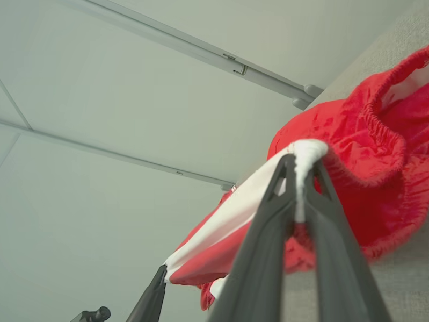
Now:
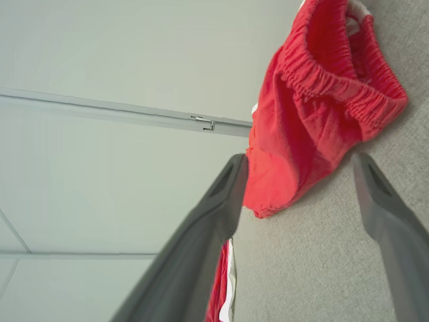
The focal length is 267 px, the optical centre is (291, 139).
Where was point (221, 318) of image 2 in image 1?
[209, 286]
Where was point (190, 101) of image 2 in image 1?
[227, 39]
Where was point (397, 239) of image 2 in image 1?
on the gripper
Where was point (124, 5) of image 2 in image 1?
out of view
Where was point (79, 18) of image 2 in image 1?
out of view
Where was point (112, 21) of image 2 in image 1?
out of view
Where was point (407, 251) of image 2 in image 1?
on the gripper
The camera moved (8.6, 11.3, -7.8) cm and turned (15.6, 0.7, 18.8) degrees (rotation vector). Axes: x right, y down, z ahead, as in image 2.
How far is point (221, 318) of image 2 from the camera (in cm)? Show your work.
Same point in image 1: (209, 286)
Lens distortion: small
With the camera's turn undone = (209, 286) rotated by (-15.6, -0.7, -18.8) degrees = (264, 427)
Parallax in y = 427 − 318 = 109 px
Pixels from centre = 427 − 139 = 288 px
Depth = (focal length × move down − pixels from centre × move ahead) / parallax = (267 × 11.3 − 288 × (-7.8)) / 109 = (3017.1 − (-2246.4)) / 109 = 5263.5 / 109 = 48.3 cm
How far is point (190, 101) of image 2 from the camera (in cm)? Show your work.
Same point in image 1: (227, 39)
Lens distortion: small
With the camera's turn undone = (227, 39) rotated by (-15.6, -0.7, -18.8) degrees = (211, 139)
Parallax in y = 139 − 101 = 38 px
Pixels from centre = 139 − 139 = 0 px
Depth = (focal length × move down − pixels from centre × move ahead) / parallax = (267 × 11.3 − 0 × (-7.8)) / 38 = (3017.1 − 0) / 38 = 3017.1 / 38 = 79.4 cm
